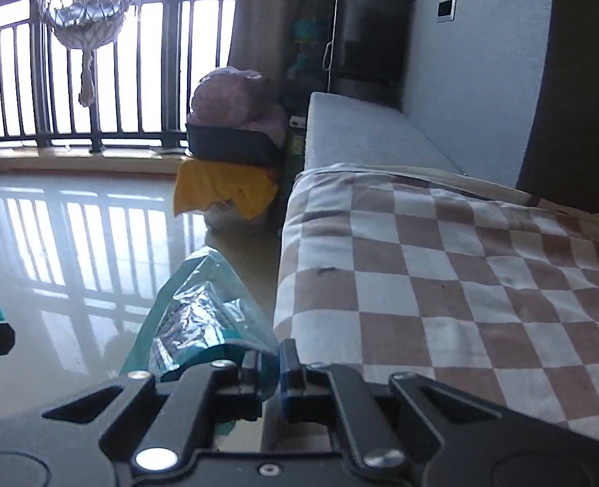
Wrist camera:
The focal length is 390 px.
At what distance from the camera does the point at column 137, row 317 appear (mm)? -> Approximately 963mm.
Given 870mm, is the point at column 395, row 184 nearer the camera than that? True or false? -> True
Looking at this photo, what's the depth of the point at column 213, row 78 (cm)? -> I'd estimate 116.1cm.
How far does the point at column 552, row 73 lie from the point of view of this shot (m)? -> I'd say 0.311m.
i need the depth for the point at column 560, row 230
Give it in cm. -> I'd say 33.0cm.
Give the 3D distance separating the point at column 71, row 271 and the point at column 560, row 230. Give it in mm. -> About 1260mm apart.
